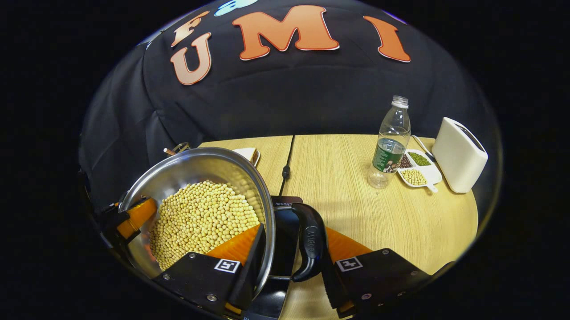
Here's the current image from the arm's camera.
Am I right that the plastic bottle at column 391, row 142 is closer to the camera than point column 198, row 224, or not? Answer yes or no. no
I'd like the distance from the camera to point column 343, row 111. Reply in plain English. Looking through the camera, point column 343, row 111 is about 49.2 cm away.
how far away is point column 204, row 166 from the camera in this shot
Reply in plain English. The estimated depth of point column 204, row 166 from the camera is 19.7 cm.
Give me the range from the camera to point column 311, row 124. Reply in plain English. The photo places point column 311, row 124 at a depth of 55.3 cm.
